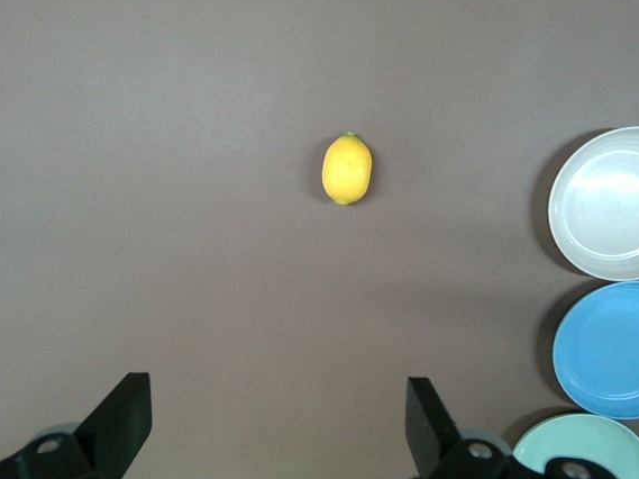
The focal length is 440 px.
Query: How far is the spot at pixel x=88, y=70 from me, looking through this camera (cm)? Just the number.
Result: 58.6
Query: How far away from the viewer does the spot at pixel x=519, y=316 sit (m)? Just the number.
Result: 0.622
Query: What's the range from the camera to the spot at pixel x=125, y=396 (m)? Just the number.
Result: 0.130
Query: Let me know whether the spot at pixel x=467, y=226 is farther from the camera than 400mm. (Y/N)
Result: Y
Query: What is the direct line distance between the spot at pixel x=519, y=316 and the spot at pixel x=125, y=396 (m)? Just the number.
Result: 0.601
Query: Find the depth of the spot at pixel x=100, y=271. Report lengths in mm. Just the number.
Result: 638
